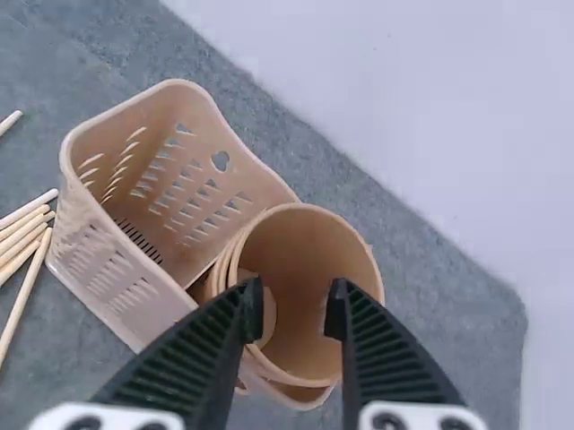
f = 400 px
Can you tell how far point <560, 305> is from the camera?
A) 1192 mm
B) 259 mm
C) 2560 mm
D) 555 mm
D) 555 mm
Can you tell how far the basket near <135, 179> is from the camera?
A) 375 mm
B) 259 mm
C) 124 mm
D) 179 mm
B) 259 mm
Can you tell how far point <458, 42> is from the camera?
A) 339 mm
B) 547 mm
A) 339 mm
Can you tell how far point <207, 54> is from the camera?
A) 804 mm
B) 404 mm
B) 404 mm
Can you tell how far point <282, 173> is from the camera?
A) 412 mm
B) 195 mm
A) 412 mm
